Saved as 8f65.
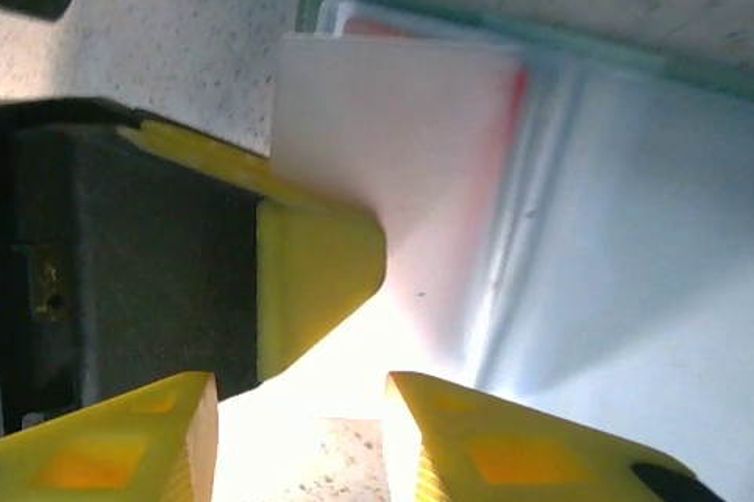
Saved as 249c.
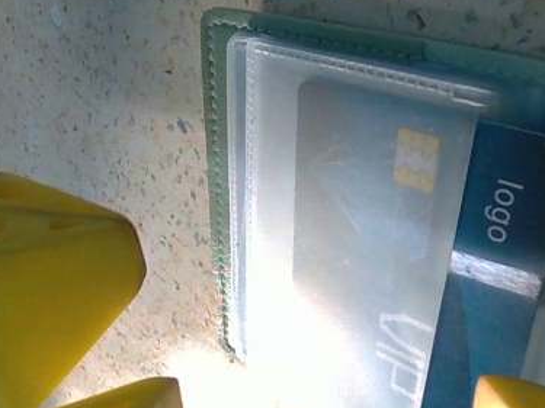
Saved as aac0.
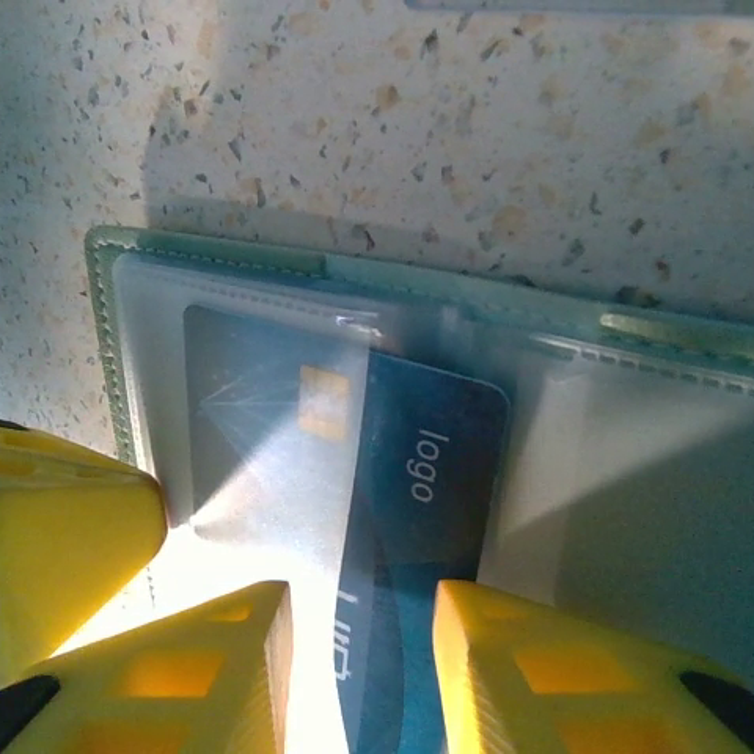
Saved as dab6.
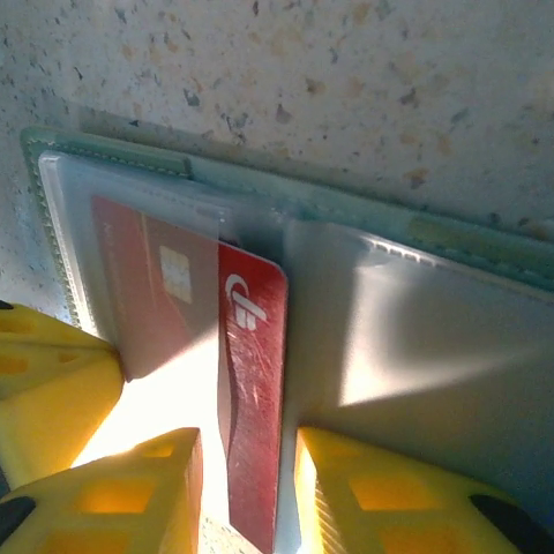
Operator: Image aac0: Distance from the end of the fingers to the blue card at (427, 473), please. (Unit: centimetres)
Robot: Around 2.4 cm, I'd say.
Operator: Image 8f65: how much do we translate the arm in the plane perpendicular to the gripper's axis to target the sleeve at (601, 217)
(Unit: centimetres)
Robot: Shift 6.4 cm right and 0.8 cm up.
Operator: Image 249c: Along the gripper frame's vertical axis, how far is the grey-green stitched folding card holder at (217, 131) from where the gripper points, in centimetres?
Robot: Nudge it 2.1 cm up.
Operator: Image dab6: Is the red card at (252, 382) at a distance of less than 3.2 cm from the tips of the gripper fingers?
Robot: Yes.
